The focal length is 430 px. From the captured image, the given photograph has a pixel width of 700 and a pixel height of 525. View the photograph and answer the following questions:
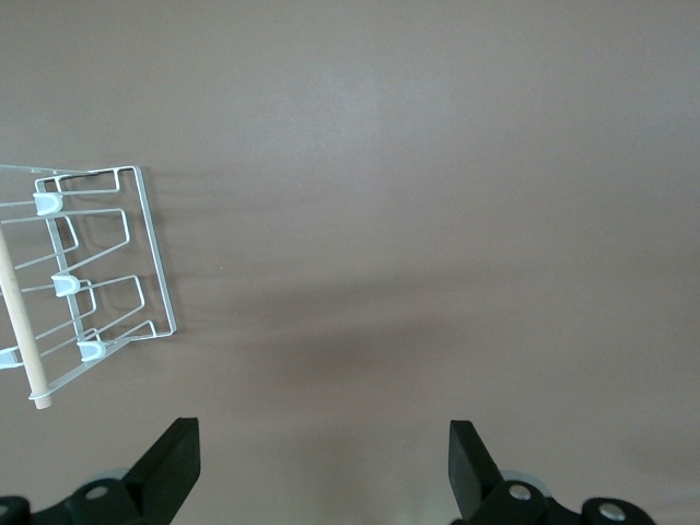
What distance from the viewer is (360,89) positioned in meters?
0.525

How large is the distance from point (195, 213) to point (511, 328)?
1.489 ft

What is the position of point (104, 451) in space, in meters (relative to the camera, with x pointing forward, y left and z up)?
(0.623, 0.369, -0.273)

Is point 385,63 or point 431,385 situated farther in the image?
point 431,385

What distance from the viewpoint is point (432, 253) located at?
0.564 m

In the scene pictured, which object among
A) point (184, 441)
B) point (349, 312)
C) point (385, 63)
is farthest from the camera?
point (349, 312)

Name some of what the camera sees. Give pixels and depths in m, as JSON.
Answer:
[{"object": "rack", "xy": [105, 273], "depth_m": 0.569}]

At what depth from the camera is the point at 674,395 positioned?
60.2cm

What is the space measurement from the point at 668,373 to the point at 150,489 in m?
0.702

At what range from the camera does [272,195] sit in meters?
0.550

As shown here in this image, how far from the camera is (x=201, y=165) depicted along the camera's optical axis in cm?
54.3

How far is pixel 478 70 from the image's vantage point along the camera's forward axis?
0.520m

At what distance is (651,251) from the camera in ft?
1.846

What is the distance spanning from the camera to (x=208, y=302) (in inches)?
22.75

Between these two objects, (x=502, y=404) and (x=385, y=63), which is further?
(x=502, y=404)

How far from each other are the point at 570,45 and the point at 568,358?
408mm

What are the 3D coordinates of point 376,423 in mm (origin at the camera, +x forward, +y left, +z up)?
(612, -34, -226)

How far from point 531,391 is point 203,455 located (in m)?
0.486
